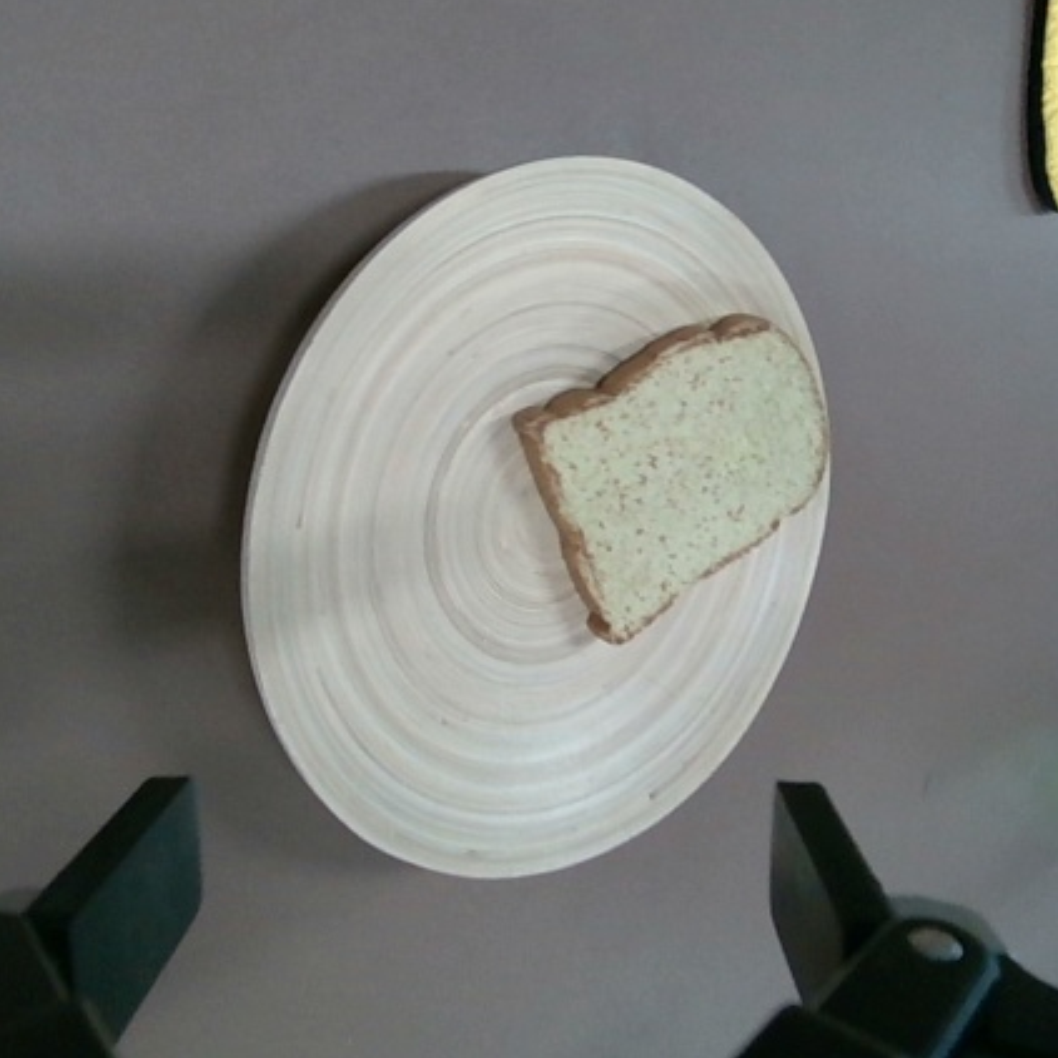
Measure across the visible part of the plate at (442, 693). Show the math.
True span ≈ 29.0 cm
Opposite edges: (447, 870), (624, 162)
Span in pixels = √((624 - 447)² + (870 - 162)²) = 730 px
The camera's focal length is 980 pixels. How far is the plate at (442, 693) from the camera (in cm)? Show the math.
Distance from the camera = focal length · true span / span in pixels = 980 · 29.0 / 730 = 38.9 cm
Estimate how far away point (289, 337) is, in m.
0.36
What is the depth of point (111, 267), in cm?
31.4
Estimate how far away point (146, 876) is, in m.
0.13
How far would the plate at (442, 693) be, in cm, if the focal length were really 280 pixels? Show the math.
Distance from the camera = focal length · true span / span in pixels = 280 · 29.0 / 730 = 11.1 cm
